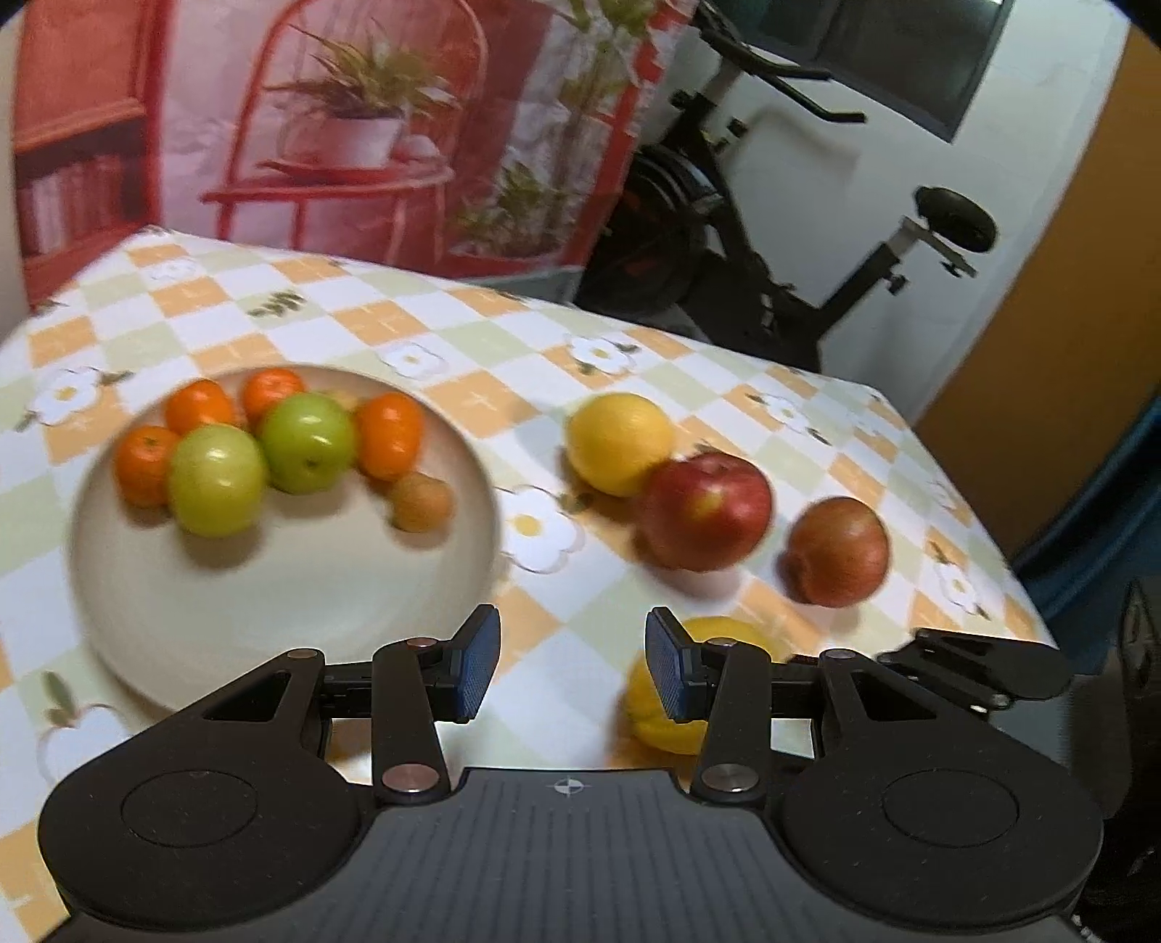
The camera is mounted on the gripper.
**Question:** In the picture, is moving to the beige plate located at (179,614) from the centre a move towards or away from the left edge?
**Answer:** towards

**Question:** After flipping this image so top swaps with bottom, is the beige plate located at (179,614) on the left or right?
**Answer:** left

